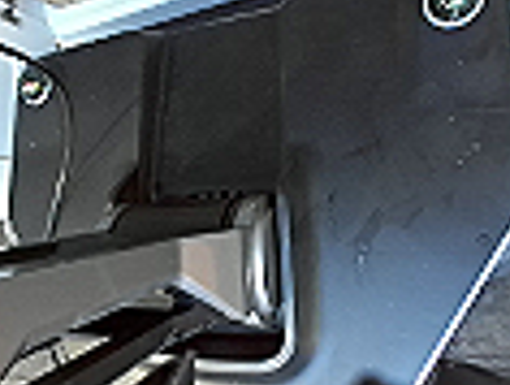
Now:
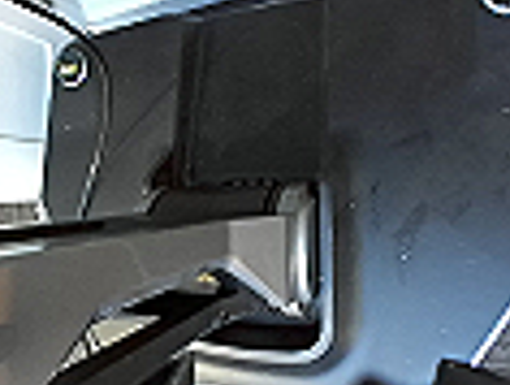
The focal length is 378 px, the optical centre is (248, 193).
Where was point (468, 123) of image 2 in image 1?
[417, 132]
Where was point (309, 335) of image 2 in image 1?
[272, 343]
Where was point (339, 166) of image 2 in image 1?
[297, 177]
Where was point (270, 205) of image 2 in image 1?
[226, 219]
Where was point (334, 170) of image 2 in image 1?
[291, 182]
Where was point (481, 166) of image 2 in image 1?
[430, 173]
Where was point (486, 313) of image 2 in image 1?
[440, 314]
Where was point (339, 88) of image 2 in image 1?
[295, 101]
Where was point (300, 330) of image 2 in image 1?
[263, 339]
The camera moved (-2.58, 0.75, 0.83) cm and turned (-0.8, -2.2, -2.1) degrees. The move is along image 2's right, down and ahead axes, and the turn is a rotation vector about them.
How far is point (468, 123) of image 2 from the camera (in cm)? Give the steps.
Match in image 1: (417, 132)
Lens distortion: small
Without the rotation = (417, 132) rotated by (0.8, 2.2, 2.1) degrees = (437, 132)
Parallax in x = 437 − 468 = -31 px
Pixels from centre = 437 − 248 = 189 px
Depth = (focal length × move right − pixels from centre × move ahead) / parallax = (378 × (-2.58) − 189 × 0.83) / (-31) = (-975.24 − 156.87) / (-31) = -1132.11 / (-31) = 36.5 cm
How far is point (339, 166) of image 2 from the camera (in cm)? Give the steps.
Match in image 1: (297, 177)
Lens distortion: small
Without the rotation = (297, 177) rotated by (0.8, 2.2, 2.1) degrees = (313, 174)
Parallax in x = 313 − 339 = -26 px
Pixels from centre = 313 − 248 = 65 px
Depth = (focal length × move right − pixels from centre × move ahead) / parallax = (378 × (-2.58) − 65 × 0.83) / (-26) = (-975.24 − 53.95) / (-26) = -1029.19 / (-26) = 39.6 cm
